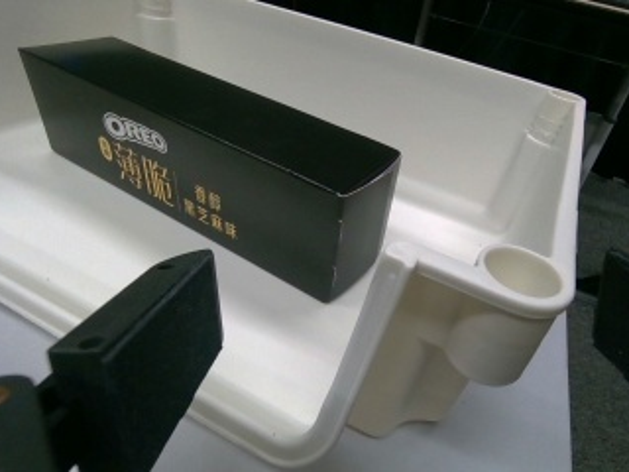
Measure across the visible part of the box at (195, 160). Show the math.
Real size ≈ 6.8 cm
Endpoints: (173, 217), (226, 83)
Size in pixels = √((226 − 173)² + (217 − 83)²) = 144 px
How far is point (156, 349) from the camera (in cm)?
6.8
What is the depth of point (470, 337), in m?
0.087
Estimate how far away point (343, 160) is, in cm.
16.7
